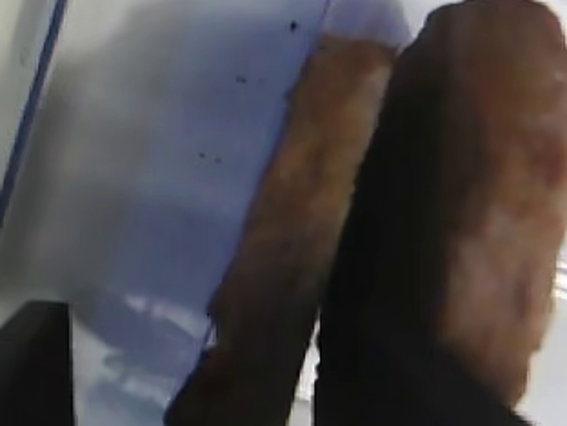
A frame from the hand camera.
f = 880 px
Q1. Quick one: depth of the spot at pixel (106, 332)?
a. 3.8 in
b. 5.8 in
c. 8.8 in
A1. c

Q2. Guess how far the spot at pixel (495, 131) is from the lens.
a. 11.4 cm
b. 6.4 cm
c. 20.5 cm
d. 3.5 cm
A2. a

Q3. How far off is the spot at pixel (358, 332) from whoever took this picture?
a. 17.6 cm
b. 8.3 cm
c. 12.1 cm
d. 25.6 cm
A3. c

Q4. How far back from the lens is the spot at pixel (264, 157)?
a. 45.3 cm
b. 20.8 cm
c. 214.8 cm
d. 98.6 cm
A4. b

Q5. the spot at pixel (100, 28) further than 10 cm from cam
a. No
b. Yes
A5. b

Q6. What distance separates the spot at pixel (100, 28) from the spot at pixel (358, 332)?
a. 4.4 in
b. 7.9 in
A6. a

